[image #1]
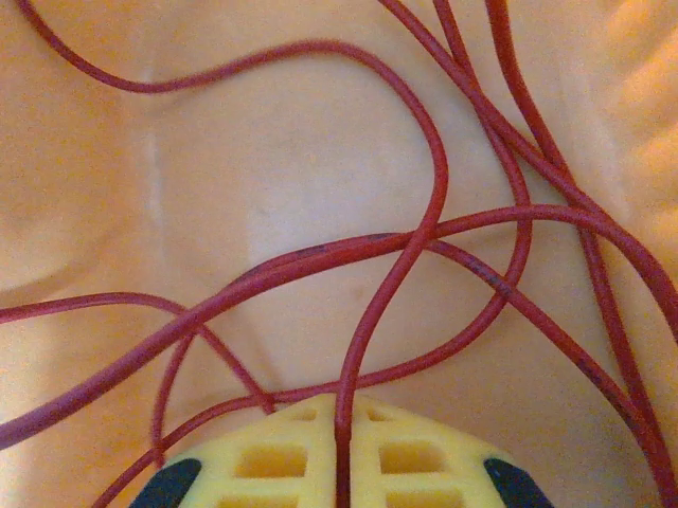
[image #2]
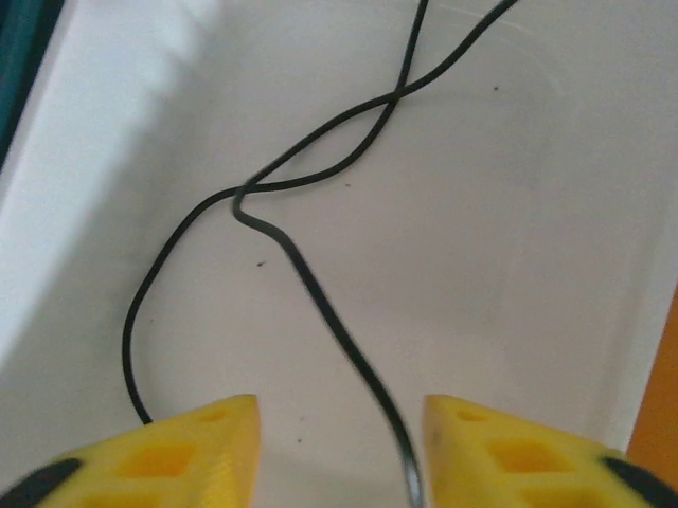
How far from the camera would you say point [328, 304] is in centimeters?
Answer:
15.7
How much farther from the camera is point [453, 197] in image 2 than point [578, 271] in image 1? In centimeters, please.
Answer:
5.9
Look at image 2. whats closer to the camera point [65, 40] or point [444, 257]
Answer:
point [65, 40]
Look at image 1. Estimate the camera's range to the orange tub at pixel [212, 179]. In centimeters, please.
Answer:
13.0
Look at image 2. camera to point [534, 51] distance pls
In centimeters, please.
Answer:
15.2
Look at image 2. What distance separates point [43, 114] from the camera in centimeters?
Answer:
11.1
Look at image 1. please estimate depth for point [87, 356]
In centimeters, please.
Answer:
11.6
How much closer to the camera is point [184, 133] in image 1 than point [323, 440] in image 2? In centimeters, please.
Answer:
2.1
